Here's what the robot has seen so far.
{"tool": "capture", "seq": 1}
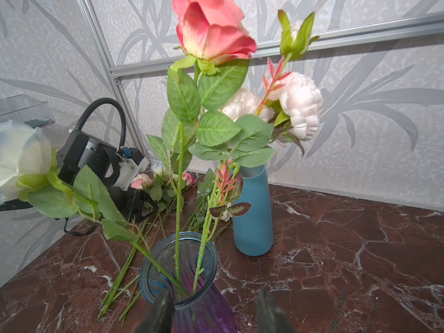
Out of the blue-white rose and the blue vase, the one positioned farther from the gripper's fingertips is the blue vase.
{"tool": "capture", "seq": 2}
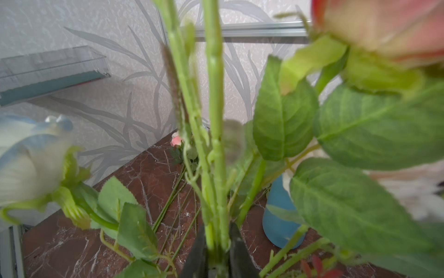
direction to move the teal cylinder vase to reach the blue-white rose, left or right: left
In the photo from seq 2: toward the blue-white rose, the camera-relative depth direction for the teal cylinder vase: closer
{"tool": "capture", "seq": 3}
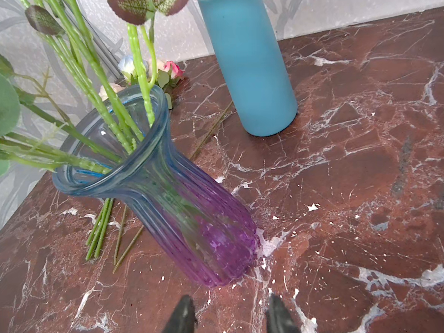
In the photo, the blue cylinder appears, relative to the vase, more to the right.
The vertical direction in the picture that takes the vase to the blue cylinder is up.
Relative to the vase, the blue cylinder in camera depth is farther.
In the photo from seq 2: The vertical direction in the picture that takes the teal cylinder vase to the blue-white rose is up.
